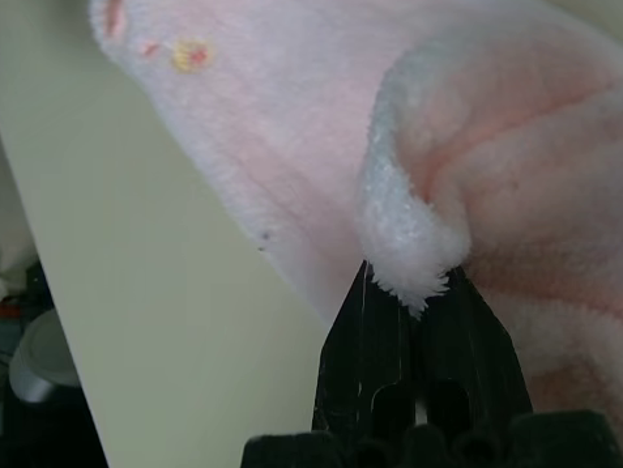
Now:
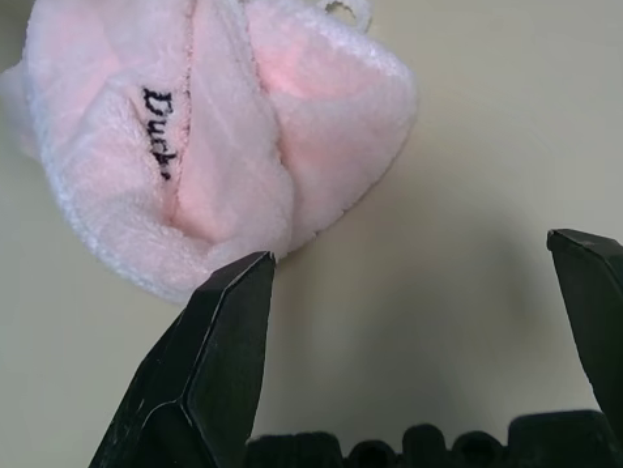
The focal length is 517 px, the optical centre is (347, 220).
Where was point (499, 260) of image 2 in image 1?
out of view
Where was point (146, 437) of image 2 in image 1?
on the gripper
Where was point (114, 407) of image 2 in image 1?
out of view
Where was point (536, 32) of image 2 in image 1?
out of view
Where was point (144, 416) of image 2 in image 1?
on the gripper
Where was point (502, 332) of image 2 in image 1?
out of view
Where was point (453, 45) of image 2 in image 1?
out of view
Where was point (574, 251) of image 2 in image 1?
on the gripper
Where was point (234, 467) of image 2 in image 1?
on the gripper
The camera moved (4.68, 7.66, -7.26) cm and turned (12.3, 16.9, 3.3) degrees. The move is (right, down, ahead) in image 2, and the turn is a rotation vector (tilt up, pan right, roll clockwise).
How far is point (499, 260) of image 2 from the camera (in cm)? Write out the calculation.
Same point in image 1: out of view, so can't triangulate
Estimated depth ≈ 18.1 cm
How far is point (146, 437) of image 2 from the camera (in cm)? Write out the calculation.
Same point in image 1: it moves with the camera, so can't triangulate
Estimated depth ≈ 7.2 cm
